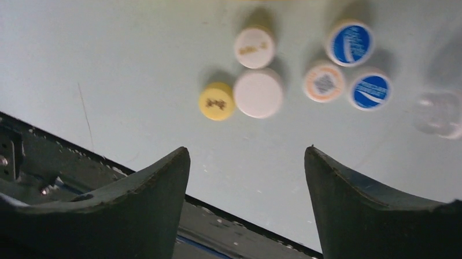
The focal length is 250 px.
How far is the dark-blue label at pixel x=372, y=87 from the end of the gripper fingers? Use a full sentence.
From the end effector fingertips to the dark-blue label at pixel x=372, y=87 it is 0.101 metres.
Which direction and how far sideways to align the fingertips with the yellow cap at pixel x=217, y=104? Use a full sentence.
The sideways correction needed to align the end effector with the yellow cap at pixel x=217, y=104 is 0.023 metres left.
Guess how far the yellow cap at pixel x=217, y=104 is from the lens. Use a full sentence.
The range from the camera to the yellow cap at pixel x=217, y=104 is 0.200 metres.
